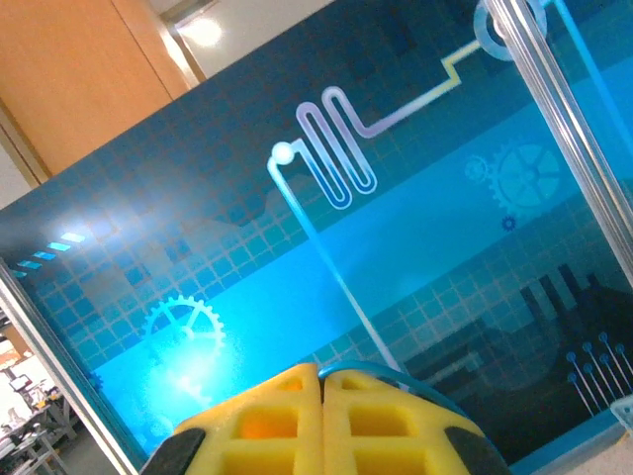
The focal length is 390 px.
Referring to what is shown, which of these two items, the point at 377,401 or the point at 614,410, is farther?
the point at 614,410

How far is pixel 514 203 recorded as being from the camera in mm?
722

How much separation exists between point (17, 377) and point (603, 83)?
214.64 inches

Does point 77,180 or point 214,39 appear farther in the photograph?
point 214,39

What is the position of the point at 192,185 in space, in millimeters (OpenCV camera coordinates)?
(-228, -102, 701)

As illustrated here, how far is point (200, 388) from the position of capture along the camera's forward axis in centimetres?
73.8

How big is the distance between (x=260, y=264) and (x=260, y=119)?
0.864ft

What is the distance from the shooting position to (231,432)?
64mm

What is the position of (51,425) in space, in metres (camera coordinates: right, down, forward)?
(-2.898, 1.998, 4.173)

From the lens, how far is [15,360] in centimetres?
413.8

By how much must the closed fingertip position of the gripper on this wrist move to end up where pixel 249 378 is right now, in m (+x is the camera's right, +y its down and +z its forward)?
(-0.132, 0.228, 0.647)

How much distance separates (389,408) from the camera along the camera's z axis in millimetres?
71

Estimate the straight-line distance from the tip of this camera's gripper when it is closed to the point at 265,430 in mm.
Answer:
24

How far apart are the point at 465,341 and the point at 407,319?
12.2 cm

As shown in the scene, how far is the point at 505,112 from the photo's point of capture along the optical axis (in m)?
0.705

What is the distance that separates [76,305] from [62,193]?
208mm

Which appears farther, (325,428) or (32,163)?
(32,163)

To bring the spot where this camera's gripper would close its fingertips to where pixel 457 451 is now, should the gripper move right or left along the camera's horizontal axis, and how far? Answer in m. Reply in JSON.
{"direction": "right", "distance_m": 0.019}

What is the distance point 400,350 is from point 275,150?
443mm

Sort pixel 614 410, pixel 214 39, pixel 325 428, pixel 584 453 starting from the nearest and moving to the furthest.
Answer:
pixel 325 428
pixel 614 410
pixel 584 453
pixel 214 39

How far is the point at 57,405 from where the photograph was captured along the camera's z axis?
4.280 meters

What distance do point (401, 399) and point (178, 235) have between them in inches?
27.34

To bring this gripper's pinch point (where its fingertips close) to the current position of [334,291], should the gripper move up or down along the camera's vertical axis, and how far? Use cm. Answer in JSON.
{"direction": "down", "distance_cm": 5.9}

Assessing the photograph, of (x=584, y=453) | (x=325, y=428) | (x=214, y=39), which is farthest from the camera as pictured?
(x=214, y=39)

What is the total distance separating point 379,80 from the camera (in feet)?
2.272

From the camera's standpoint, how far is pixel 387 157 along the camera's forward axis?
70.8 centimetres

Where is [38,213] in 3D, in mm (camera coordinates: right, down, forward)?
(-509, -51, 696)
